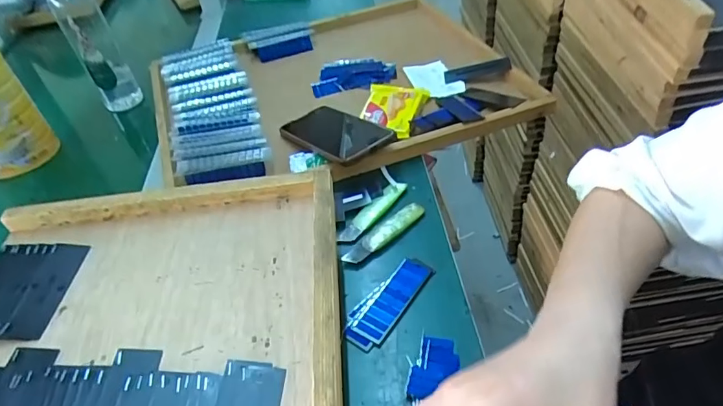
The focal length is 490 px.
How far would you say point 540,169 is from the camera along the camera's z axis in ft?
3.330

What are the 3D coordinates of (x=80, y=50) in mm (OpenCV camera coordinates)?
(-402, -218, 708)

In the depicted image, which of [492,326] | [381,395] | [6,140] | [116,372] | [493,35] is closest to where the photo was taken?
[116,372]

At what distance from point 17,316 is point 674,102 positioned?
0.711 meters

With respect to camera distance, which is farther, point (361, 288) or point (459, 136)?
point (459, 136)

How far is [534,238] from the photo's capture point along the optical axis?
1107mm

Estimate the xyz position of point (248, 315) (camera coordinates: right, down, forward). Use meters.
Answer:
(-0.084, 0.083, 0.361)

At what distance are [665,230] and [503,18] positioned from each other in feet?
3.230

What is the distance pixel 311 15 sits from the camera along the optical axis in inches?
44.41

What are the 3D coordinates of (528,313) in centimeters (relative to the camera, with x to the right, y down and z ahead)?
(42.7, 28.2, 122.2)

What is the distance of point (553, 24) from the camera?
2.818 feet

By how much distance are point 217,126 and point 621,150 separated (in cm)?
46.6

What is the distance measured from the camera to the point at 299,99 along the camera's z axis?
715 mm

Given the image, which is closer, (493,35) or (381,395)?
(381,395)

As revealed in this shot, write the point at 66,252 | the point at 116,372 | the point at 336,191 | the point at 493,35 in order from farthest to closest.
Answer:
the point at 493,35
the point at 336,191
the point at 66,252
the point at 116,372

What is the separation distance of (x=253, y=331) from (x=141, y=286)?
0.112 m

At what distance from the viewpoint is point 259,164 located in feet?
1.864

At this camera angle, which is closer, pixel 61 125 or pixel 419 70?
pixel 419 70

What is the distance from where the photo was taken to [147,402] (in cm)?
31.2

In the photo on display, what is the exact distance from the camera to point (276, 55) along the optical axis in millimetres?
808

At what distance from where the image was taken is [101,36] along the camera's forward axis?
0.719 metres

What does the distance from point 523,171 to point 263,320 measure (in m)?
0.927

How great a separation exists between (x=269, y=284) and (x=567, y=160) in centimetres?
74.5
